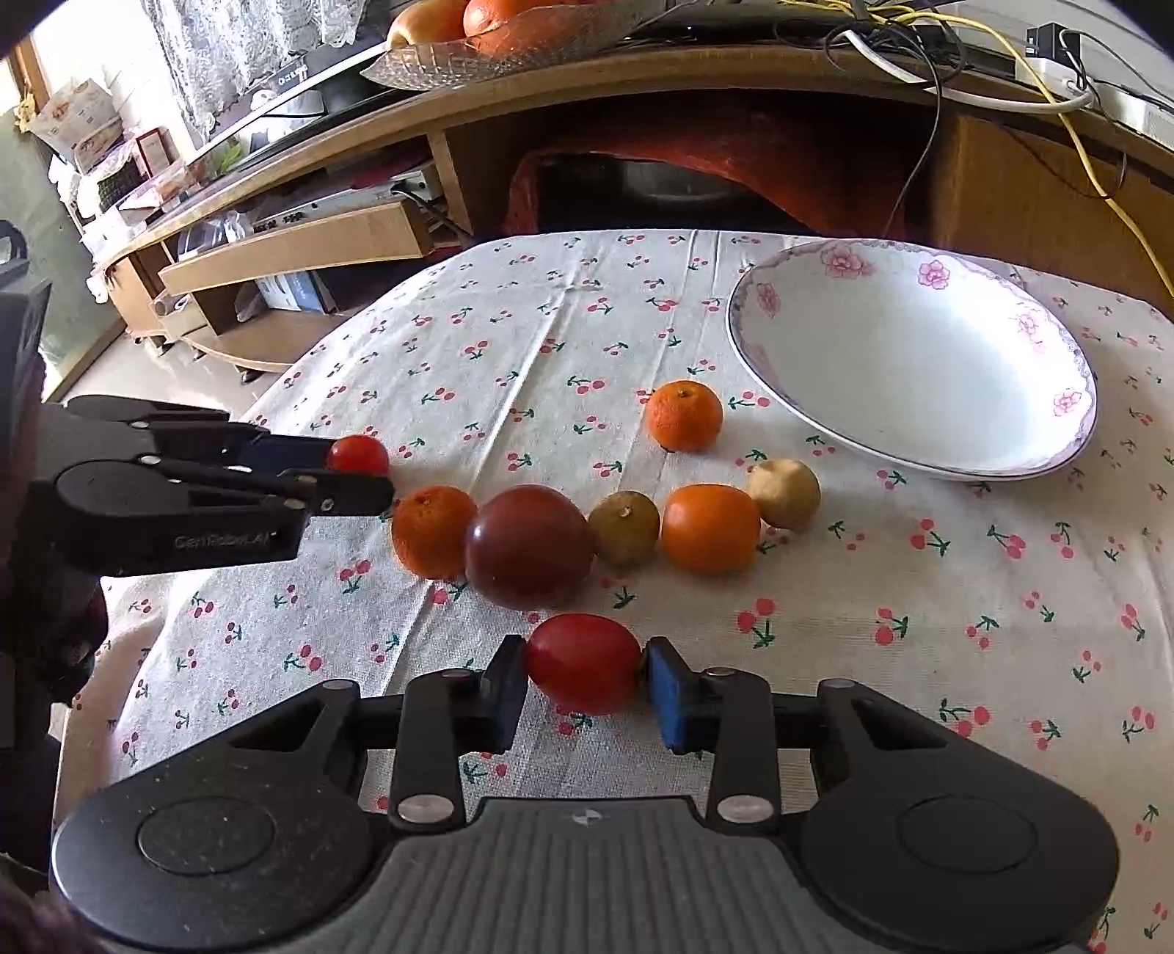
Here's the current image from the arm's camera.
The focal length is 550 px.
Suppose an object were set at the exact midpoint of the little yellow-brown fruit at column 784, row 488 and the dark tomato at column 580, row 657. Would it show up left of the little yellow-brown fruit at column 784, row 488 in the image?
Answer: Yes
Suppose the dark tomato at column 580, row 657 leans over sideways onto the little yellow-brown fruit at column 784, row 488. Which side of the dark tomato at column 580, row 657 should be propped, right or left, camera's view?
Answer: Right
